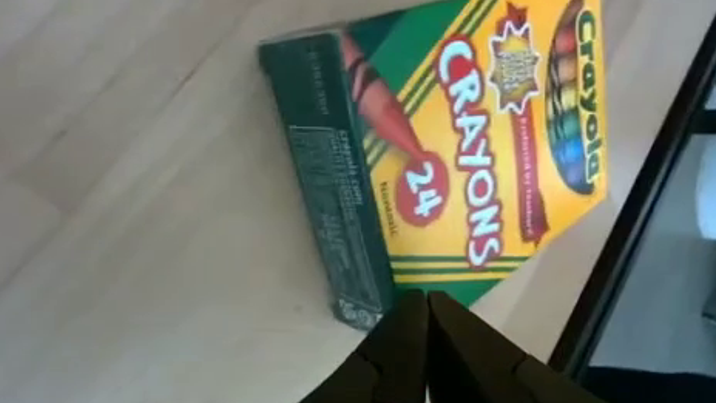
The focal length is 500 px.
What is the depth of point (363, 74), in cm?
9.5
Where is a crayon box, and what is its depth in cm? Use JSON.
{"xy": [440, 94], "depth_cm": 10.8}
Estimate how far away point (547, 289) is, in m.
0.21
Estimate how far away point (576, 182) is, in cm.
15.1
